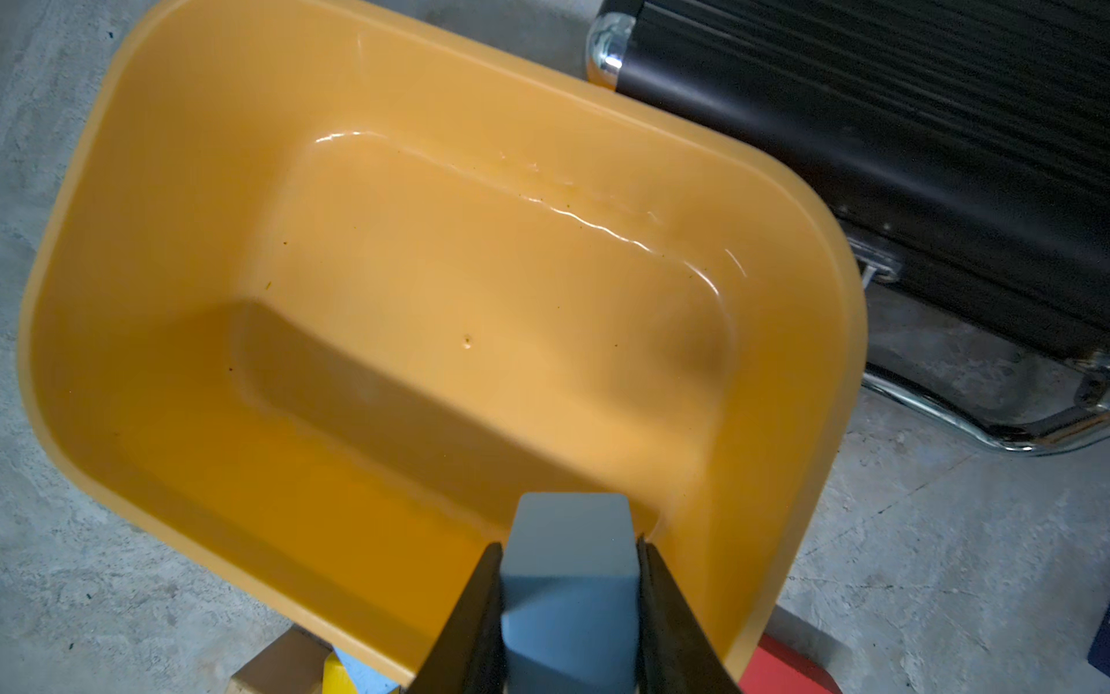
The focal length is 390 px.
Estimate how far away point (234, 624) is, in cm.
18.7
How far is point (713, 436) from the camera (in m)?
0.16
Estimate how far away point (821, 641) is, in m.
0.16
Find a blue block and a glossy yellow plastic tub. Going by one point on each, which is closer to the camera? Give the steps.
Blue block: at (568, 562), depth ≈ 7.9 cm
Glossy yellow plastic tub: at (410, 285), depth ≈ 17.7 cm
Compare the depths: 7.9 < 17.7
Closer to the camera: blue block
